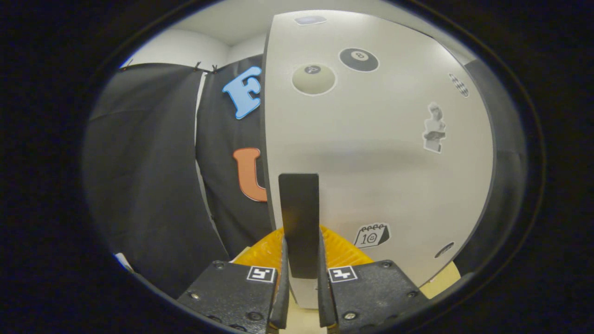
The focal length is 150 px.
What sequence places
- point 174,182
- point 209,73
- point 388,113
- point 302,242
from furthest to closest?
point 209,73, point 174,182, point 388,113, point 302,242

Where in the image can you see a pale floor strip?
[441,283]

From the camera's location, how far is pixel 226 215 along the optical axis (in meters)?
0.76

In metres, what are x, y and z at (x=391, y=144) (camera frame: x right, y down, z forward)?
(0.105, -0.039, 0.152)

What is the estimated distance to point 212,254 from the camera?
716 mm

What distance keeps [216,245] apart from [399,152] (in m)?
1.06

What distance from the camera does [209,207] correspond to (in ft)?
2.60

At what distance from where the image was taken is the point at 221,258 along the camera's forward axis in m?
0.76

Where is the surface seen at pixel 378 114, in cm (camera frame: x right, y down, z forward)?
(9.0, -7.8, 15.0)

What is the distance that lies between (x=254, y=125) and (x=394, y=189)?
71.6 centimetres

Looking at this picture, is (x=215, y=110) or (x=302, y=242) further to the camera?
(x=215, y=110)

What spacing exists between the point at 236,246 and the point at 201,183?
49.5cm

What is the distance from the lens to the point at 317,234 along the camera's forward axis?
4.56 inches

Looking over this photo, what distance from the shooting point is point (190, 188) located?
2.255 ft

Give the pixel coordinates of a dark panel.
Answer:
[508, 176]

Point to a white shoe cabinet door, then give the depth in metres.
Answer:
(371, 153), 0.159 metres

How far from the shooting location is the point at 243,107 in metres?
0.71

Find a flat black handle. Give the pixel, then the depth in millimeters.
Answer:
(299, 218), 116 millimeters

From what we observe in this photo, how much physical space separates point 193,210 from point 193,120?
2.029 ft

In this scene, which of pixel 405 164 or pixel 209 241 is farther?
pixel 209 241

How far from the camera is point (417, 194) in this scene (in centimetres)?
15.3
